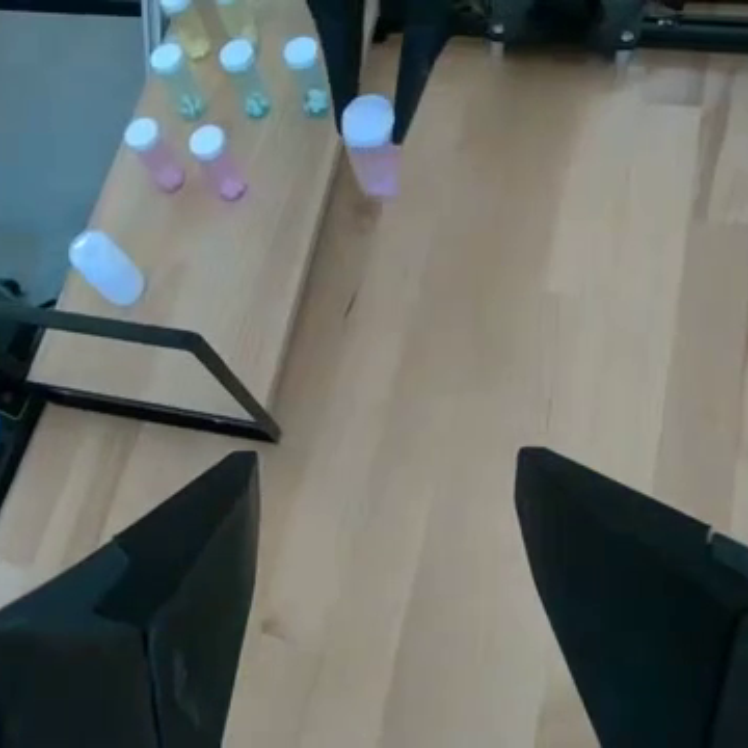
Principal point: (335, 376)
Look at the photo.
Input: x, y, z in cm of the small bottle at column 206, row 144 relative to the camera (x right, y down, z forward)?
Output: [-9.2, -16.6, 49.2]
